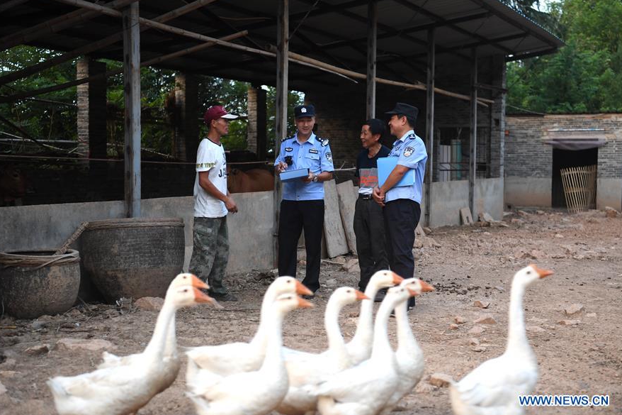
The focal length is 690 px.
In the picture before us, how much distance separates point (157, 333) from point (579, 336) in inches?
157

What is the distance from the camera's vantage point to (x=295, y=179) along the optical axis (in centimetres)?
711

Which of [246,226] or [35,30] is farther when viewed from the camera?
[246,226]

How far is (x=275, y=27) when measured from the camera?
504 inches

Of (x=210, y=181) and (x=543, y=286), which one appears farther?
(x=543, y=286)

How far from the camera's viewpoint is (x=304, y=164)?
23.7 ft

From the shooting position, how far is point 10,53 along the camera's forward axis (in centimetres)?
1805

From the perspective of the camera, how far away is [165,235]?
21.9 feet

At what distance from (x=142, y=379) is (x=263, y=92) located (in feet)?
54.1

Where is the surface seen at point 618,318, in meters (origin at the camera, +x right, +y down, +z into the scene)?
(2.97, 1.07, 6.66)

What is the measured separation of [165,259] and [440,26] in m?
8.70

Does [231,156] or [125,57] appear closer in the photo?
[125,57]

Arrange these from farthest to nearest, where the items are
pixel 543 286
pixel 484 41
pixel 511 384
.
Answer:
pixel 484 41, pixel 543 286, pixel 511 384

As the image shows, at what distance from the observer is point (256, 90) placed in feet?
62.2

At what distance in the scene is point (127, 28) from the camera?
7.13 meters

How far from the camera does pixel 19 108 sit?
693 inches

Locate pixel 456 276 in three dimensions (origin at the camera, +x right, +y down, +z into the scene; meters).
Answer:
(1.93, 0.91, 9.15)

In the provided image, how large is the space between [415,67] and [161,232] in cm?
1048

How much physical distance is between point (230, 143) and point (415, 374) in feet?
65.9

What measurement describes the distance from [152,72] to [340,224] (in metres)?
12.2

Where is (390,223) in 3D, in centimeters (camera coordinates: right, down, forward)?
(76, 15, 654)

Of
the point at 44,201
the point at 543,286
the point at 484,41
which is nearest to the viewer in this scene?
the point at 543,286

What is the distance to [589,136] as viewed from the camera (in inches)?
830
